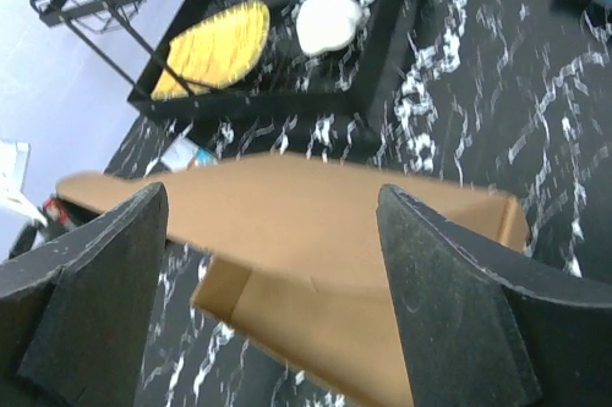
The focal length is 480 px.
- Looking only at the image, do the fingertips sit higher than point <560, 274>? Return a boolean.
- True.
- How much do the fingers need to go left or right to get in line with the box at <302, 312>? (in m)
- It comes to 0.028m right.
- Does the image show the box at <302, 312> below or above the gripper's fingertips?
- The box at <302, 312> appears below the gripper's fingertips in the image.
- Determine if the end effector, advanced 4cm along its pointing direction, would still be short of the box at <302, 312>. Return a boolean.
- true
